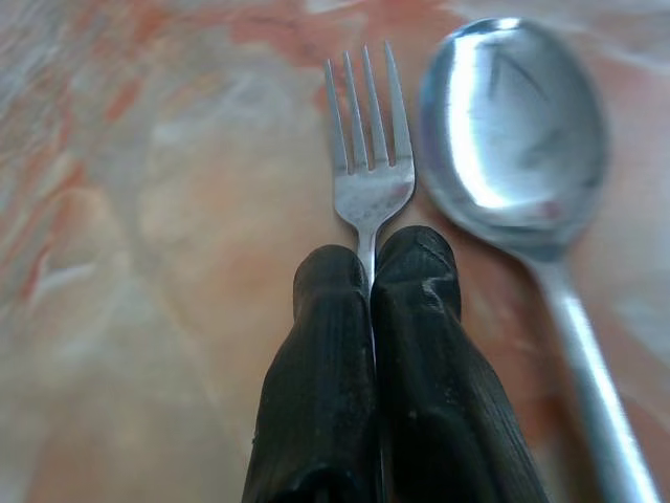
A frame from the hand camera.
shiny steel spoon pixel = (513, 126)
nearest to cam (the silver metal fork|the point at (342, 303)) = the point at (342, 303)
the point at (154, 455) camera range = 11.4 centimeters
